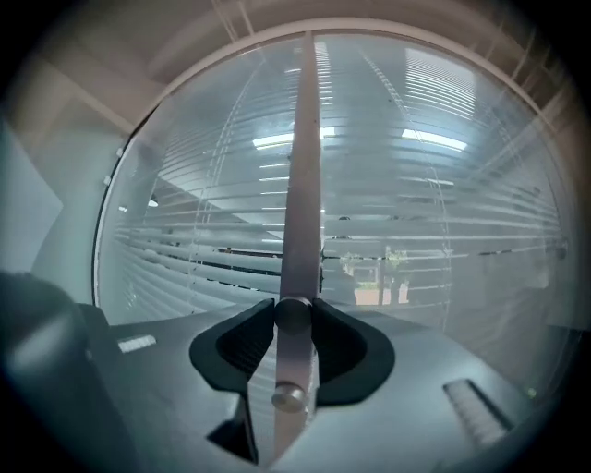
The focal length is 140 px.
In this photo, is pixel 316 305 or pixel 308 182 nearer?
pixel 316 305

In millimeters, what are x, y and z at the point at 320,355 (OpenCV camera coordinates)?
(21, 91, 84)

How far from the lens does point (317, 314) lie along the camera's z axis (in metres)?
0.095

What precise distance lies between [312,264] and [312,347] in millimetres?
78

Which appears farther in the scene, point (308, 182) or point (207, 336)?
point (308, 182)

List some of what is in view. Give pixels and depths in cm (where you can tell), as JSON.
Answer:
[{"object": "metal strip", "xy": [301, 166], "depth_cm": 15.4}, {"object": "small round knob", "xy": [294, 312], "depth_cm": 10.5}, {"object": "slats", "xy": [416, 222]}]

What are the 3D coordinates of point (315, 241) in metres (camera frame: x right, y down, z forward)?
(0.020, 0.008, 0.124)

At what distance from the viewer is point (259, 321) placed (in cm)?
8.2

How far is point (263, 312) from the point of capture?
0.089m

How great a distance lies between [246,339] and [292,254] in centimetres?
7.6

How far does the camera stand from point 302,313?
0.104 meters

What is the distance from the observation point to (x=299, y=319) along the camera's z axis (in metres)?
0.104

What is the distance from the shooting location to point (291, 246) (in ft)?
0.428

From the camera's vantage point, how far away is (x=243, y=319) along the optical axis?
7.0cm

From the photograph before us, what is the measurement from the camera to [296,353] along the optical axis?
0.105m

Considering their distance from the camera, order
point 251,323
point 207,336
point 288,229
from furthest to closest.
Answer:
point 288,229
point 251,323
point 207,336

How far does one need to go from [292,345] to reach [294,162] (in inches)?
7.49

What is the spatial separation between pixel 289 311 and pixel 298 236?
0.220 ft
